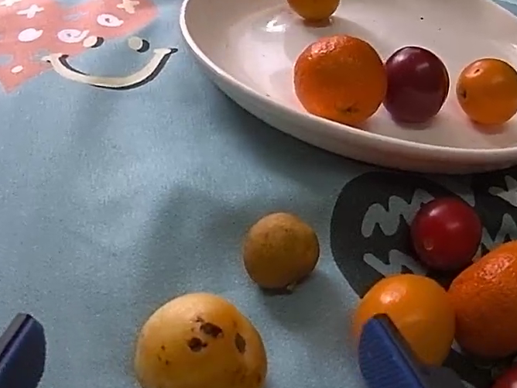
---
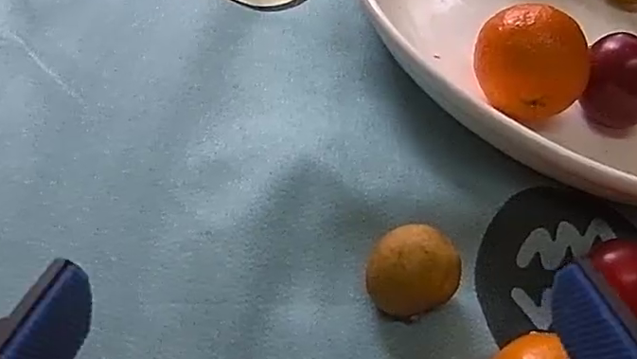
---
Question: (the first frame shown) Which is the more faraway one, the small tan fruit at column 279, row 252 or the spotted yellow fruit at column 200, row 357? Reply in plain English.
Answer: Probably the small tan fruit.

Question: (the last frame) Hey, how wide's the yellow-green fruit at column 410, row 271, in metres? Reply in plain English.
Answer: I'd estimate 0.028 m.

